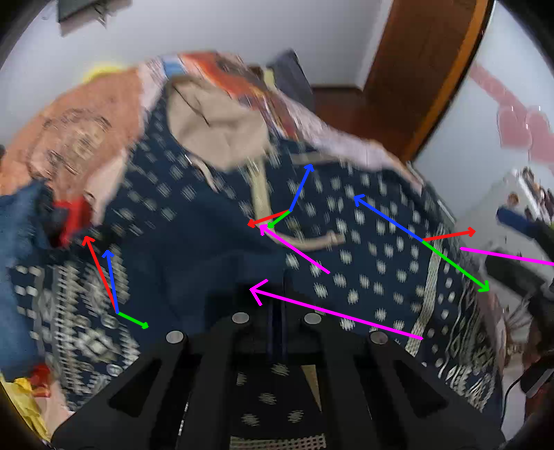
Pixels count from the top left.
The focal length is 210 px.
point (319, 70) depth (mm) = 1364
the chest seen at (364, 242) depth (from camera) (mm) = 192
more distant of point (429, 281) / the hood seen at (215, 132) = hood seen at (215, 132)
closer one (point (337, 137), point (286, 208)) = point (286, 208)
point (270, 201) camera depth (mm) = 186
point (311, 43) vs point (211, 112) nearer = point (211, 112)
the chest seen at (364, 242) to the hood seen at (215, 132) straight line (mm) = 236
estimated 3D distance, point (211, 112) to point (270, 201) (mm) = 210
